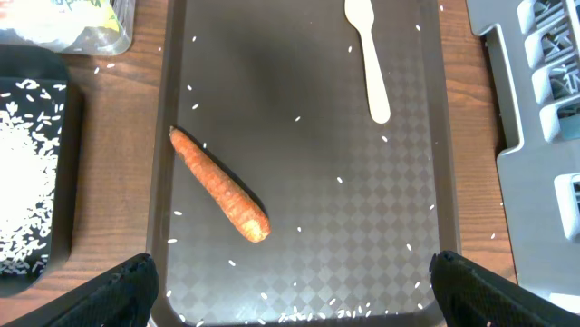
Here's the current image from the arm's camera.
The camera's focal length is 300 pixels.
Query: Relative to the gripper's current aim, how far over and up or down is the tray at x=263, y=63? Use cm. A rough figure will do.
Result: 3 cm to the left, then 3 cm up.
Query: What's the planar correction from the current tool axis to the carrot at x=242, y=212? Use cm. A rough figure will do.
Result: 4 cm to the left, then 7 cm down.
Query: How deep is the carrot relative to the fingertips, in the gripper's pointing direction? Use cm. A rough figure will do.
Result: 13 cm.
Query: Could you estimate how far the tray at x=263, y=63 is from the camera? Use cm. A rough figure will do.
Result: 31 cm.
